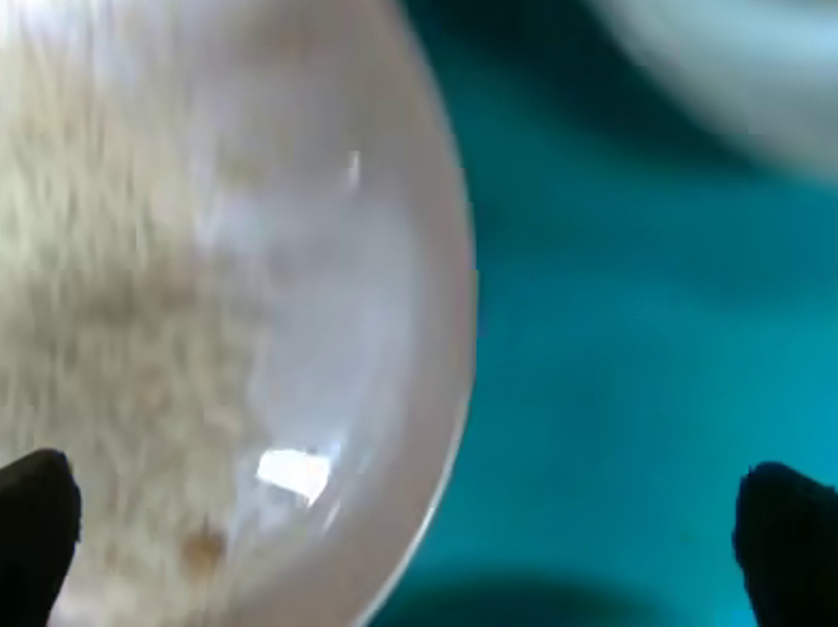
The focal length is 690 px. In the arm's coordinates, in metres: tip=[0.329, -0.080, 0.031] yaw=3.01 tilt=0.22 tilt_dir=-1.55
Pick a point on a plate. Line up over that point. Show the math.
Plate: at (388, 287)
Spot straight below the gripper: (411, 382)
Gap right in the picture: about -0.003 m
Gap up in the picture: about 0.019 m
Picture right, in the arm's axes = (cos(yaw), sin(yaw)) = (cos(3.01), sin(3.01)) = (-0.991, 0.131)
Picture up, in the arm's axes = (-sin(yaw), cos(yaw)) = (-0.131, -0.991)
Move = gap right * picture right + gap up * picture up = -0.003 * (-0.991, 0.131) + 0.019 * (-0.131, -0.991) = (0.000, -0.019) m
Goal = tip + move = (0.329, -0.080) + (0.000, -0.019) = (0.329, -0.099) m
Length of the move = sqrt(0.000^2 + (-0.019)^2) = 0.019 m
Lined up before moving (within 0.02 m)? 0.019 < 0.02, so yes
